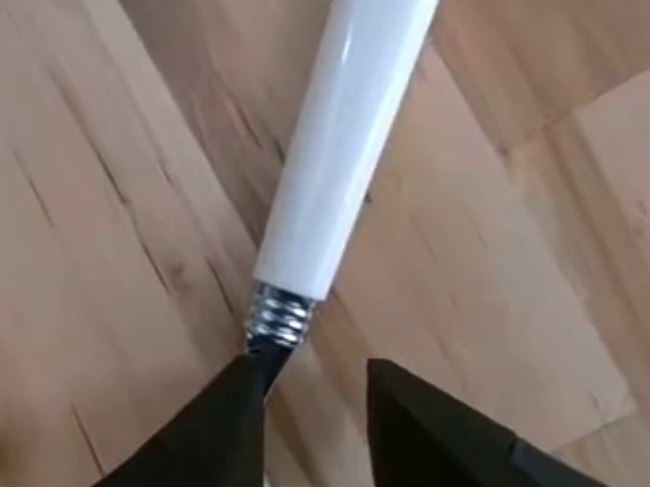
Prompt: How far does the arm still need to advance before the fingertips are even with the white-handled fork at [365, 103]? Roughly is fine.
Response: 0.01 metres

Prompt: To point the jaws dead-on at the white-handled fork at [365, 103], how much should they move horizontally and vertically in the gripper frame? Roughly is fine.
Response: right 0.01 metres, then up 0.04 metres

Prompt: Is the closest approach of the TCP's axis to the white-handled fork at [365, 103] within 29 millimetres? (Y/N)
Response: N

